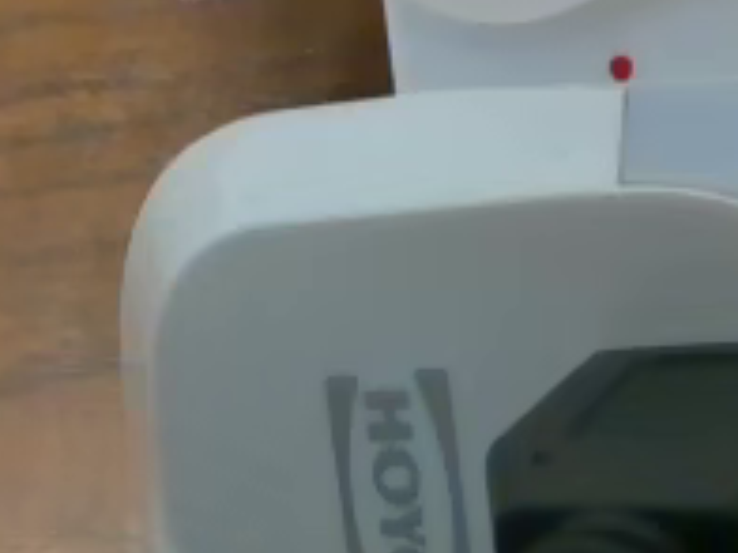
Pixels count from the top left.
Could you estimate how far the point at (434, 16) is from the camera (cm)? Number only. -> 10.6
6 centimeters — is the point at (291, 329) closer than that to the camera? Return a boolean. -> False
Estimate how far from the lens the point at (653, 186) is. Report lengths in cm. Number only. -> 7.2
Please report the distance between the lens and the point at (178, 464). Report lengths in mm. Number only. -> 88
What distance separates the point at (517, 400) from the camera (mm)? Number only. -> 76
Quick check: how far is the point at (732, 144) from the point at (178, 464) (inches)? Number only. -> 1.7
